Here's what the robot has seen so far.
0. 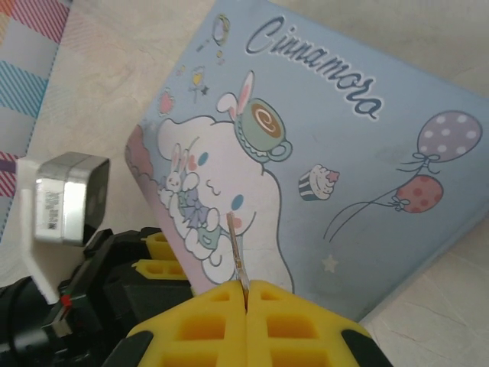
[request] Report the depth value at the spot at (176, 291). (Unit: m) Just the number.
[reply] 0.160
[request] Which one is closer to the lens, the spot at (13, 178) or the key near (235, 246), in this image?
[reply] key near (235, 246)
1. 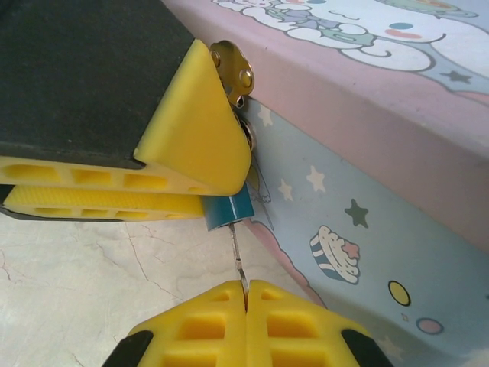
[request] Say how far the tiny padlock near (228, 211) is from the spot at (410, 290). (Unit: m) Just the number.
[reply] 0.053
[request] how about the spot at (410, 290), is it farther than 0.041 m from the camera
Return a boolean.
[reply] true
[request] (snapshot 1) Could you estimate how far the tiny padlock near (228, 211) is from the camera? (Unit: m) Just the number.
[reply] 0.094
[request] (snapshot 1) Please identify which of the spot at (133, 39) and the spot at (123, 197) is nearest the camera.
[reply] spot at (133, 39)
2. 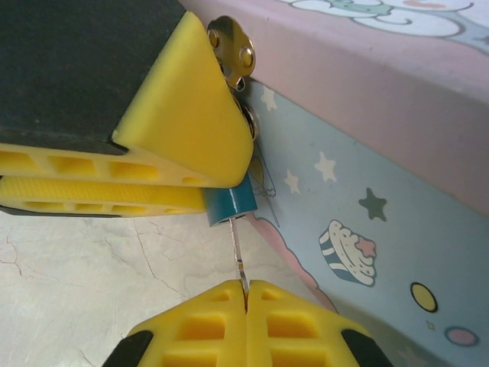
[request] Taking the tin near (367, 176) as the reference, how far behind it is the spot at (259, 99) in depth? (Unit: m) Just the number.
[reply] 0.024
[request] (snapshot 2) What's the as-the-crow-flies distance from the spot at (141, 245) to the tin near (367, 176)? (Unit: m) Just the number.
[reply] 0.150
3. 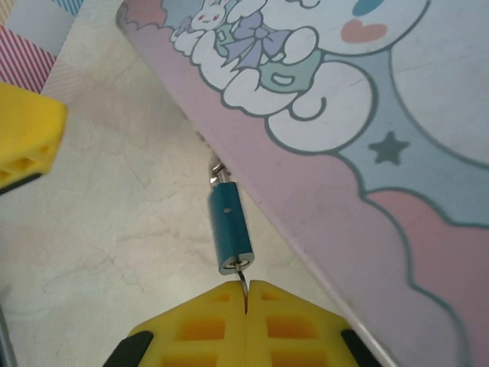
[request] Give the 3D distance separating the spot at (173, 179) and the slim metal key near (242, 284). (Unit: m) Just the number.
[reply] 0.158
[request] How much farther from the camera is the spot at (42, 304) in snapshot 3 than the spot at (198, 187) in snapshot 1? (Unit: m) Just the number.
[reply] 0.225
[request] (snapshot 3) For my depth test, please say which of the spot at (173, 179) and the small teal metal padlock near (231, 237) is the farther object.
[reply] spot at (173, 179)
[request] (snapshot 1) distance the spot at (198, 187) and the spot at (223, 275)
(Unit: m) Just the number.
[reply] 0.096
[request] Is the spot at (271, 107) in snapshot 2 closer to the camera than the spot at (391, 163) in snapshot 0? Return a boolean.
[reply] true
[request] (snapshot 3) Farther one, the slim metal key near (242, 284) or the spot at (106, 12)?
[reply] spot at (106, 12)
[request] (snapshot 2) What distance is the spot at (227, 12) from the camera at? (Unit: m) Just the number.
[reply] 0.076
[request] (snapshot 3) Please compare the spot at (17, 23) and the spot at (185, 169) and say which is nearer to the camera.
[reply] spot at (185, 169)
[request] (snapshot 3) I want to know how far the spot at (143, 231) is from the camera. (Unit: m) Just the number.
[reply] 0.236
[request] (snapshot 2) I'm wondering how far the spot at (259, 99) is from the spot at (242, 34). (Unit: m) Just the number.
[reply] 0.017
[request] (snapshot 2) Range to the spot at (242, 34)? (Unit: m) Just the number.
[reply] 0.075
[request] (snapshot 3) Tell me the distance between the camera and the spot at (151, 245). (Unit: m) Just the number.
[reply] 0.226
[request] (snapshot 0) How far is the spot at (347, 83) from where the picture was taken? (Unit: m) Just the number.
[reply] 0.116
